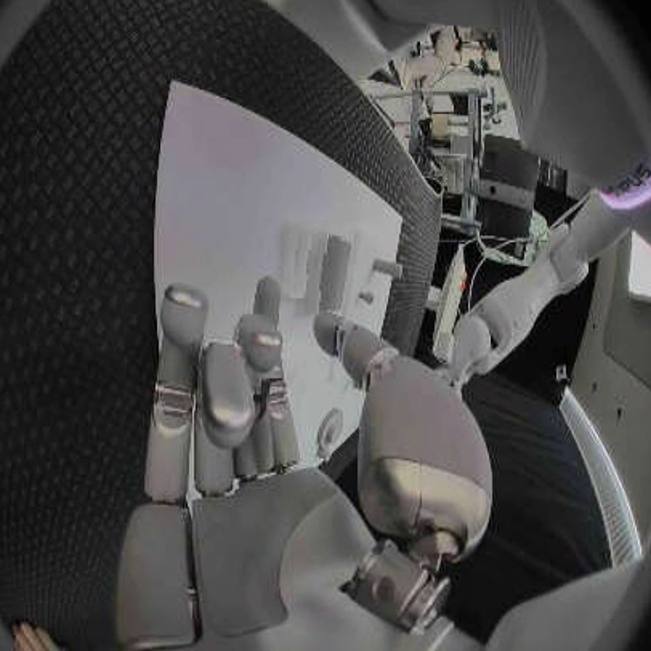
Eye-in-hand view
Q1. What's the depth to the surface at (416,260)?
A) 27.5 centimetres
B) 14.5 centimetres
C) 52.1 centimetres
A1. C

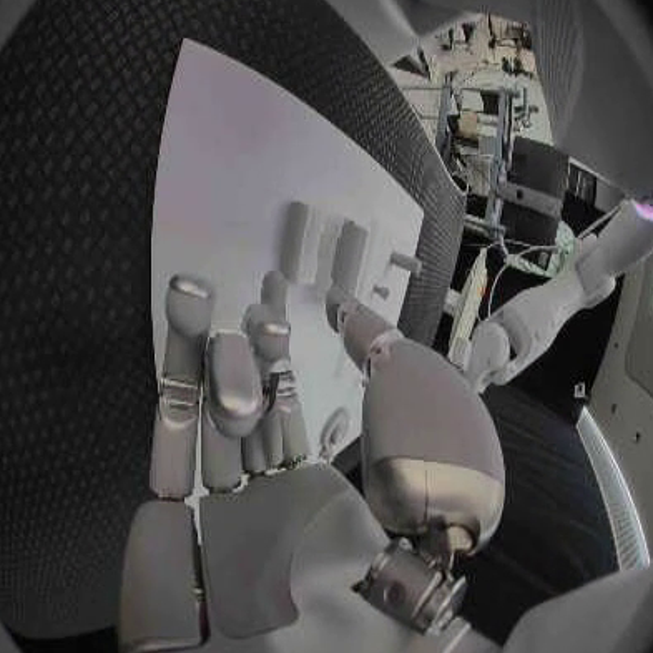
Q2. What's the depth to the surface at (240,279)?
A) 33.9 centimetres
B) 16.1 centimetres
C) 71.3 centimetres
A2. B

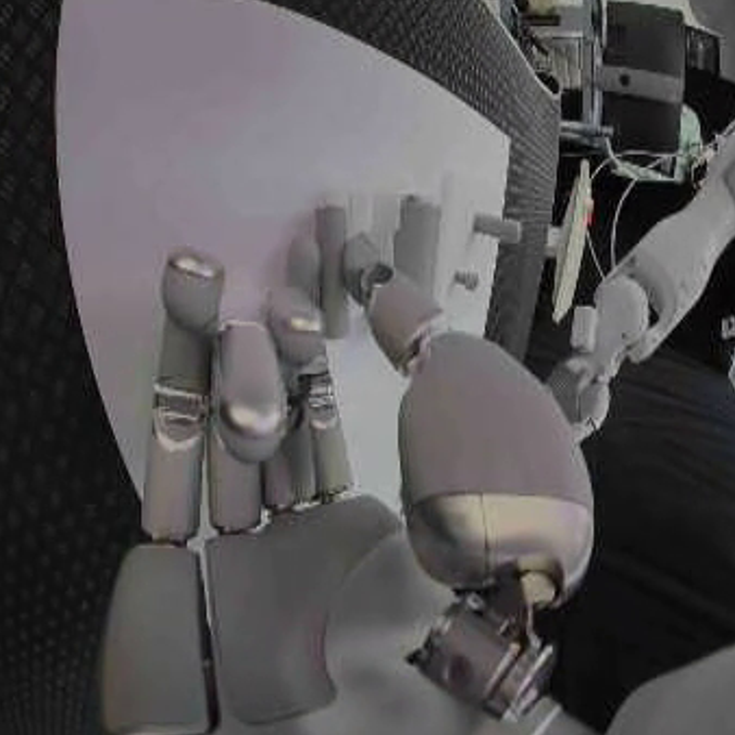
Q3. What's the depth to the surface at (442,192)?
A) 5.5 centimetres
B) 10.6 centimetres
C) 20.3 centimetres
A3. C

